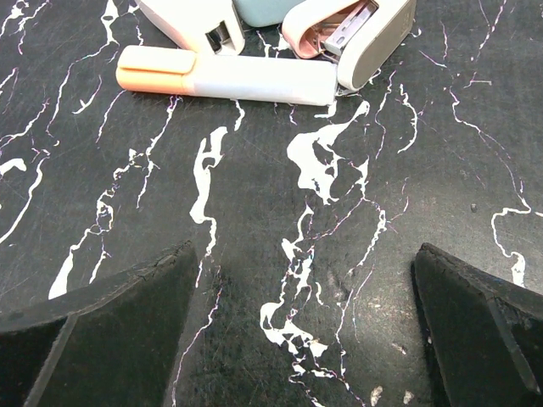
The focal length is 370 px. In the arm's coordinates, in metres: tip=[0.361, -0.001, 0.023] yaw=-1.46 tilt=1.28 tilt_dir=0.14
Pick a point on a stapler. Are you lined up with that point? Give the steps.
Stapler: at (358, 34)
Going straight down, the gripper lands at: (308, 257)
Error right in the picture ≈ 0.025 m
Error up in the picture ≈ 0.096 m
Picture right, in the arm's axes = (cos(yaw), sin(yaw)) = (cos(-1.46), sin(-1.46)) = (0.111, -0.994)
Picture up, in the arm's axes = (-sin(yaw), cos(yaw)) = (0.994, 0.111)
Move = error right * picture right + error up * picture up = 0.025 * (0.111, -0.994) + 0.096 * (0.994, 0.111) = (0.098, -0.014) m
Goal = tip + move = (0.361, -0.001) + (0.098, -0.014) = (0.459, -0.015) m
Distance to move = sqrt(0.098^2 + (-0.014)^2) = 0.099 m
Lined up (within 0.02 m)? 0.099 >= 0.02, so no
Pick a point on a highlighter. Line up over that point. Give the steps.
Highlighter: at (225, 78)
Going straight down, the gripper lands at: (308, 257)
Error right in the picture ≈ -0.041 m
Error up in the picture ≈ 0.089 m
Picture right, in the arm's axes = (cos(yaw), sin(yaw)) = (cos(-1.46), sin(-1.46)) = (0.111, -0.994)
Picture up, in the arm's axes = (-sin(yaw), cos(yaw)) = (0.994, 0.111)
Move = error right * picture right + error up * picture up = -0.041 * (0.111, -0.994) + 0.089 * (0.994, 0.111) = (0.084, 0.051) m
Goal = tip + move = (0.361, -0.001) + (0.084, 0.051) = (0.445, 0.050) m
Distance to move = sqrt(0.084^2 + 0.051^2) = 0.098 m
Lined up before the move (within 0.02 m)? 0.098 >= 0.02, so no
